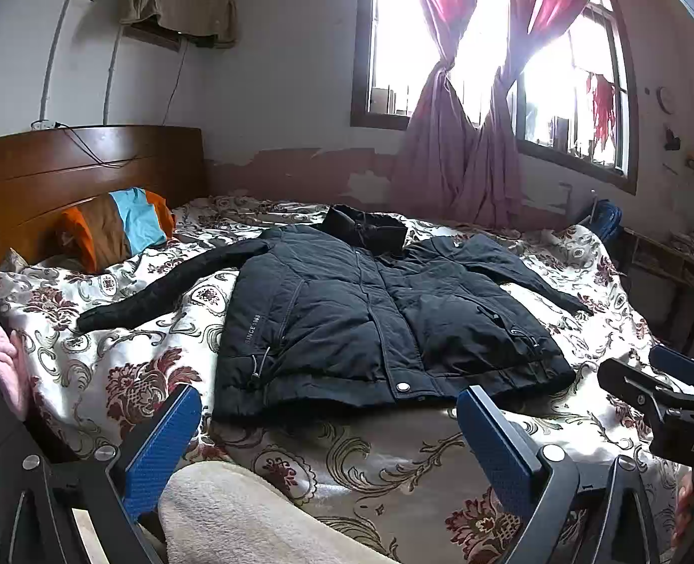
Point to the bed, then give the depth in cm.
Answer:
column 385, row 457, 26.3 centimeters
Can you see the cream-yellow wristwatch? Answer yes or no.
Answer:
no
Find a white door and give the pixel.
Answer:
not in this picture
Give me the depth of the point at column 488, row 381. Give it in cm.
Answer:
32.5
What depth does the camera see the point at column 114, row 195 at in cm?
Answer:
87.4
